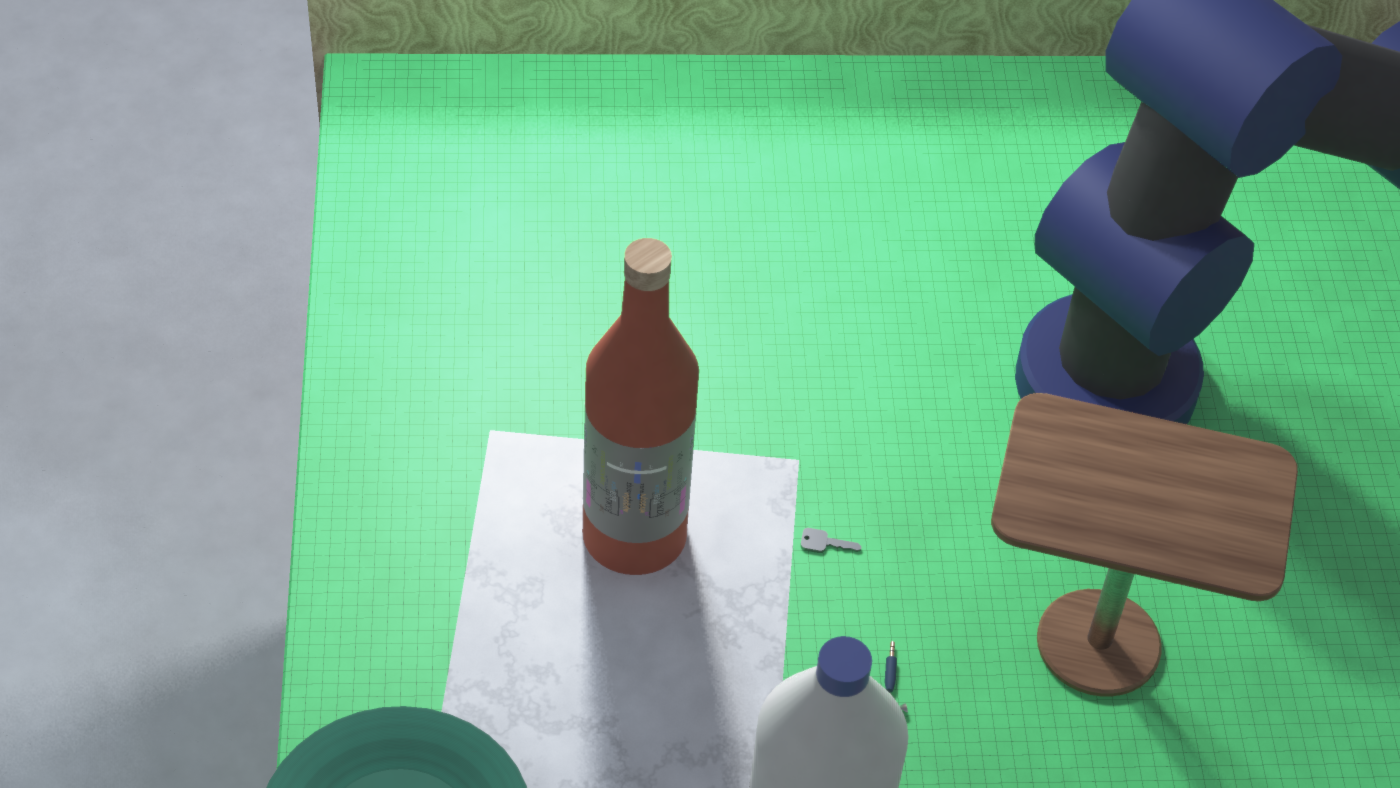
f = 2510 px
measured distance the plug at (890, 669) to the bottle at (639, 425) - 0.26m
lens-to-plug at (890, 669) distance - 1.75m
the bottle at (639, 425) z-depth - 1.66m
